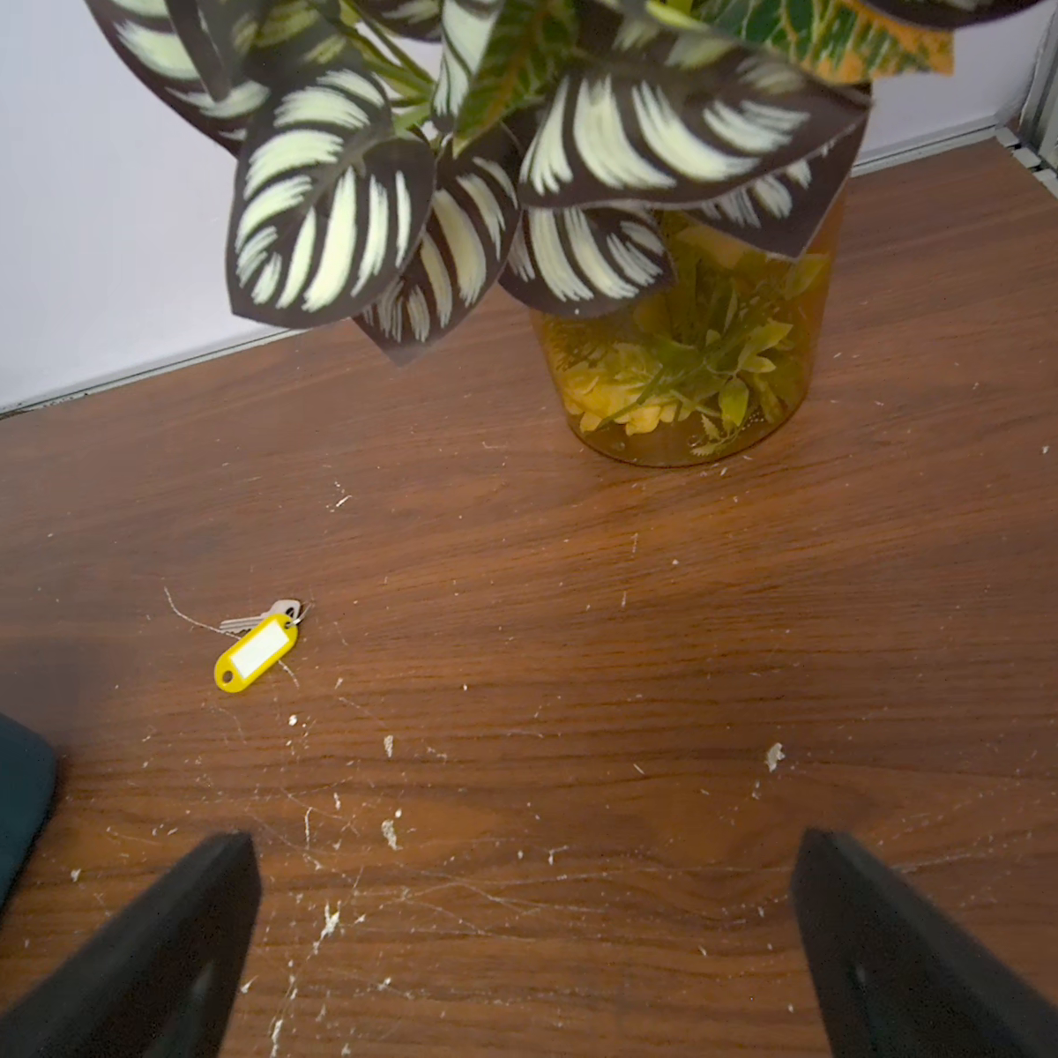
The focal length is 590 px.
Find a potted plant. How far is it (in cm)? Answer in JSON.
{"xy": [612, 163], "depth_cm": 10.9}
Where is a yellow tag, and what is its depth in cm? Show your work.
Pixel: (265, 644)
Edge pixels: (217, 685), (289, 623)
Size in pixels = sqrt((289 - 217)^2 + (685 - 623)^2) = 95 px
Real size: about 5.2 cm
Distance from the camera = focal length * real size / size in pixels = 590 * 5.2 / 95 = 32.3 cm
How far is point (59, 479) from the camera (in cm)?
53.6
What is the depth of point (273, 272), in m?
0.139
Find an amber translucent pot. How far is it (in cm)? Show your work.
Pixel: (682, 376)
Edge pixels: (544, 348), (820, 330)
Size in pixels = sqrt((820 - 544)^2 + (348 - 330)^2) = 277 px
Real size: about 13.1 cm
Distance from the camera = focal length * real size / size in pixels = 590 * 13.1 / 277 = 27.9 cm
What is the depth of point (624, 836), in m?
0.229
